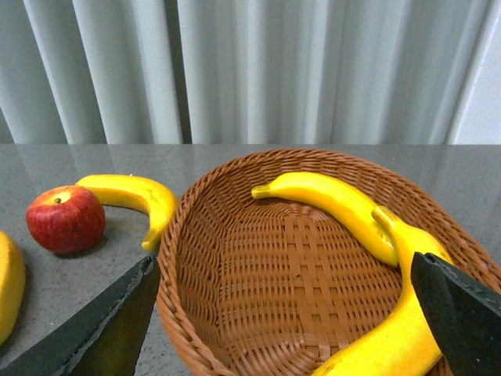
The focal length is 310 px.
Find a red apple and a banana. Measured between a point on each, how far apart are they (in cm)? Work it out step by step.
Red apple: pixel (65, 218), depth ~ 31.3 cm
Banana: pixel (139, 193), depth ~ 39.1 cm
Difference across the image ~ 5.4 cm
Depth difference = 39.1 - 31.3 = 7.8 cm
Distance = sqrt(difference across the image**2 + depth difference**2) = sqrt(5.4**2 + 7.8**2) = 9.5 cm
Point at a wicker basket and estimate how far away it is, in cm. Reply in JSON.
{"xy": [270, 287], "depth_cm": 28.7}
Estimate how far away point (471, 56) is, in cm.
56.4
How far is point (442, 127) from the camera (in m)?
0.633
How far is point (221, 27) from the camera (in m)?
0.565
